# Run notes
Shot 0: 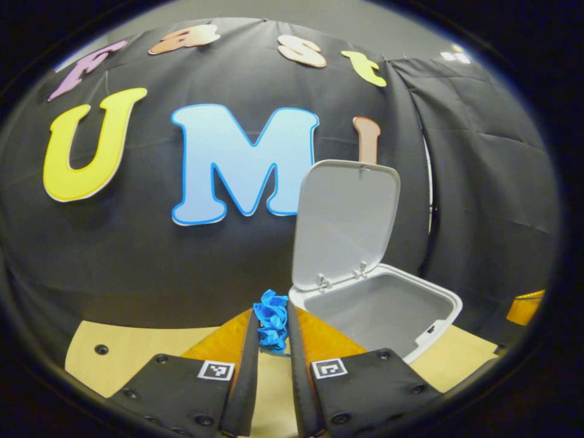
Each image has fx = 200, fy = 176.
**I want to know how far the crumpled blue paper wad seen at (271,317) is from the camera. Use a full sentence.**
The distance from the camera to the crumpled blue paper wad seen at (271,317) comes out to 11.4 centimeters.

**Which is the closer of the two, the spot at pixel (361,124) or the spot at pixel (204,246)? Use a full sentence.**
Between the spot at pixel (361,124) and the spot at pixel (204,246), the one closer to the camera is the spot at pixel (204,246).

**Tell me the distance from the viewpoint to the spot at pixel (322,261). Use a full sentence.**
Relative to the camera, the spot at pixel (322,261) sits at a depth of 27.1 centimeters.

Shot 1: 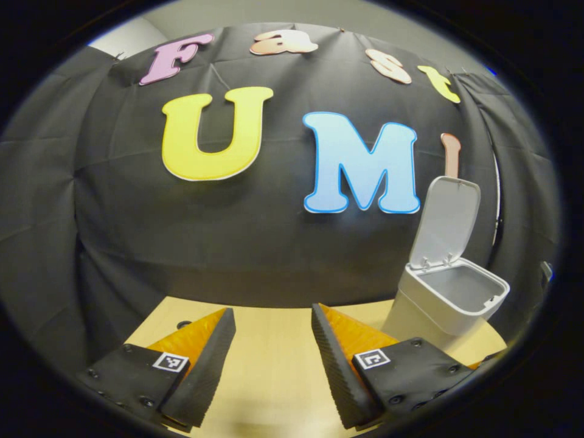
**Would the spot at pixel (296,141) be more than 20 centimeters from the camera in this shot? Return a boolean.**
true

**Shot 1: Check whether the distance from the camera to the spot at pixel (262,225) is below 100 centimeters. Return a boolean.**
true

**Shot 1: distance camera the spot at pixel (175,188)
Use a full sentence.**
Relative to the camera, the spot at pixel (175,188) sits at a depth of 47.3 centimeters.

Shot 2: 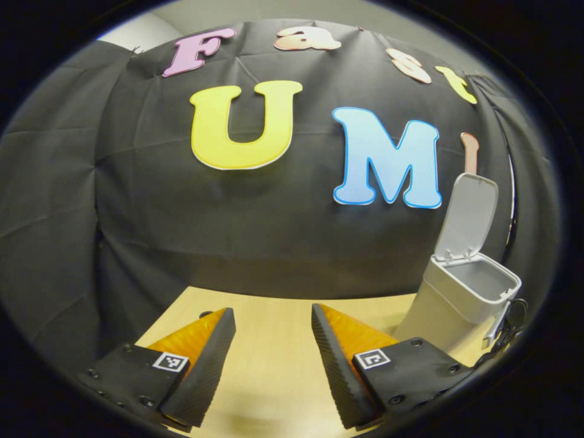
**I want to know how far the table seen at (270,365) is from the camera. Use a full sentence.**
The distance between the lens and the table seen at (270,365) is 35.7 centimeters.

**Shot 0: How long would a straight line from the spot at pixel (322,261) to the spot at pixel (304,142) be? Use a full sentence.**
The distance of the spot at pixel (322,261) from the spot at pixel (304,142) is about 37.6 centimeters.

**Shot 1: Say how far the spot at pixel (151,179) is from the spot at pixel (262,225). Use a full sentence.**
The distance of the spot at pixel (151,179) from the spot at pixel (262,225) is about 37.3 centimeters.

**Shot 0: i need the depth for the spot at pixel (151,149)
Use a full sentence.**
The z-distance from the camera to the spot at pixel (151,149) is 33.0 centimeters.

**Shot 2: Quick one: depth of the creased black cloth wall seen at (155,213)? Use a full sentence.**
Measured from the camera, the creased black cloth wall seen at (155,213) is 51.6 centimeters away.

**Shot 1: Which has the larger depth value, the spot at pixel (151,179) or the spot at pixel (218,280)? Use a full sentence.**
Comparing the spot at pixel (151,179) with the spot at pixel (218,280), the object at greater depth is the spot at pixel (218,280).

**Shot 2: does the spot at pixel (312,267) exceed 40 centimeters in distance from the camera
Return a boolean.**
true

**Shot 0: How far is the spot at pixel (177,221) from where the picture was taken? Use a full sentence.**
The distance from the camera to the spot at pixel (177,221) comes out to 38.3 centimeters.

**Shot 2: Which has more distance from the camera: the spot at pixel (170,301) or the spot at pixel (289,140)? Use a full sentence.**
Ranking the spot at pixel (289,140) and the spot at pixel (170,301) by depth, the farther comes out as the spot at pixel (170,301).

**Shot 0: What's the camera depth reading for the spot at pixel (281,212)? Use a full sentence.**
The spot at pixel (281,212) lies at roughly 49.5 centimeters from the camera.

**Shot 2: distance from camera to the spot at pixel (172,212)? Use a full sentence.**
The depth at the spot at pixel (172,212) is 51.9 centimeters.

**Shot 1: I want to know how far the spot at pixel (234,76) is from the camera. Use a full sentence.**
The spot at pixel (234,76) appears at a camera distance of 43.5 centimeters.

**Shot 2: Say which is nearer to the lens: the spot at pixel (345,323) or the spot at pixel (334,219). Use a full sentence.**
Measured from the camera, the closer of the spot at pixel (345,323) and the spot at pixel (334,219) is the spot at pixel (345,323).

